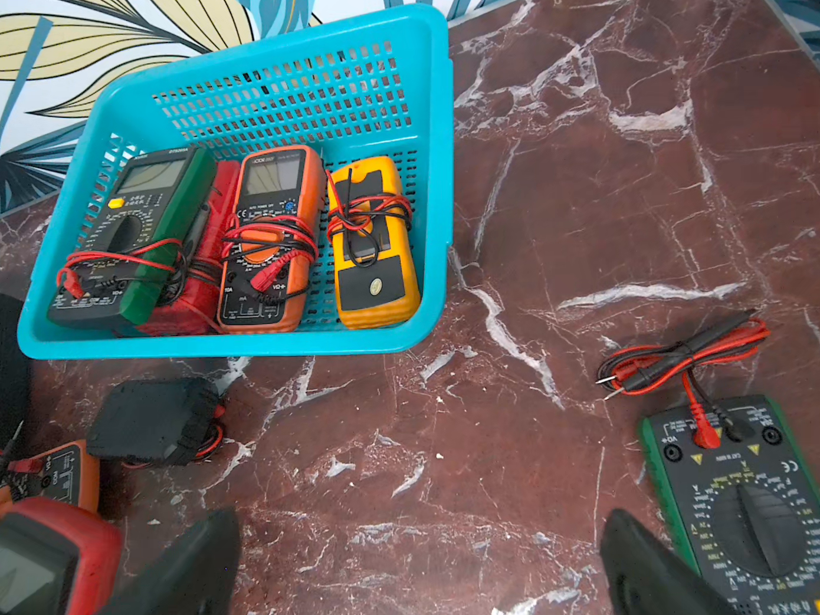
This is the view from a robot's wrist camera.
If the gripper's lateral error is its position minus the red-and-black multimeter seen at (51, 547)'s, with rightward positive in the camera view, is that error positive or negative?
positive
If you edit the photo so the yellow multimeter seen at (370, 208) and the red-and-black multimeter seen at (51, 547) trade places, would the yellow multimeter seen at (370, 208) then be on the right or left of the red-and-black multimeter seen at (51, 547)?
left
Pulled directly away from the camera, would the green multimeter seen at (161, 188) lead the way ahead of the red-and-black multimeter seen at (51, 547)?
yes
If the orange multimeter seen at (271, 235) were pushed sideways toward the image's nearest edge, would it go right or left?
left
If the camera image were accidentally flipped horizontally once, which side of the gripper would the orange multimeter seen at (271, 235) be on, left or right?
right
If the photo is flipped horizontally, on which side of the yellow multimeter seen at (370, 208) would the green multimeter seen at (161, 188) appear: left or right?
right
